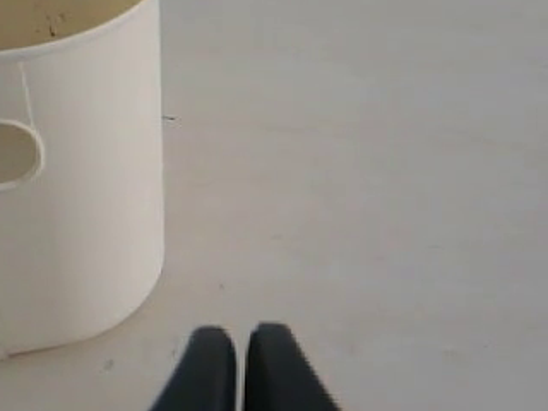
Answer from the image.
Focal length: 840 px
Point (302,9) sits 0.57 metres from the camera.
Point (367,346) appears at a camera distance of 0.34 metres.
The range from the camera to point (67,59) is 0.25 metres.
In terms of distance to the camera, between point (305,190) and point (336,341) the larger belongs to point (305,190).
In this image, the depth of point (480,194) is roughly 0.41 metres.
